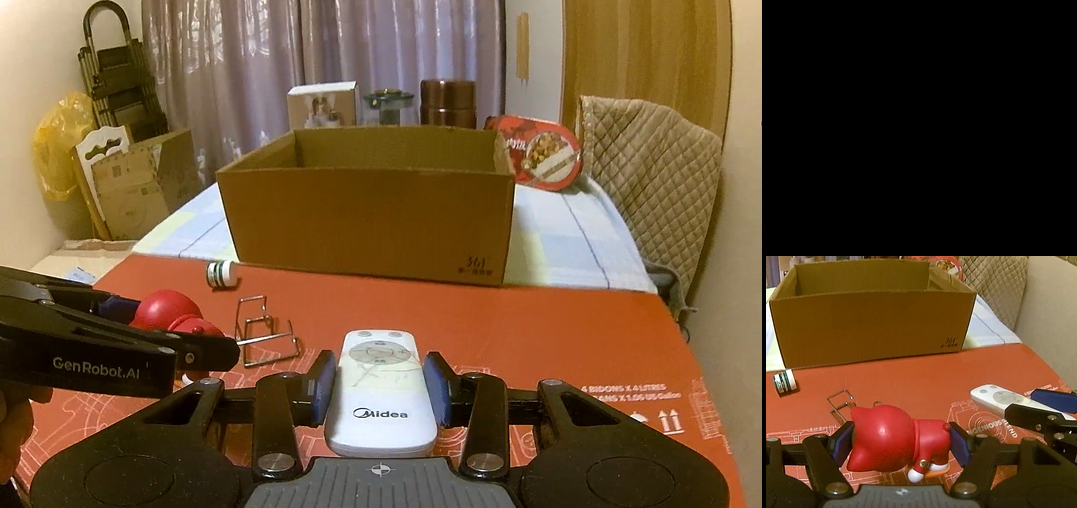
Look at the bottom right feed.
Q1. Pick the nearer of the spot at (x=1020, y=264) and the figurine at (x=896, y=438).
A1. figurine at (x=896, y=438)

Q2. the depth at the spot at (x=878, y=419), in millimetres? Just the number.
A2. 123

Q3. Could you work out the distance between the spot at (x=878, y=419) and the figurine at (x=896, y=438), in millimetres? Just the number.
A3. 15

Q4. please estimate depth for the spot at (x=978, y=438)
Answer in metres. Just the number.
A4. 0.108

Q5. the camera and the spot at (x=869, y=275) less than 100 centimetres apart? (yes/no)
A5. yes

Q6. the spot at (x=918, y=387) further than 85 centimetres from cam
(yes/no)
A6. no

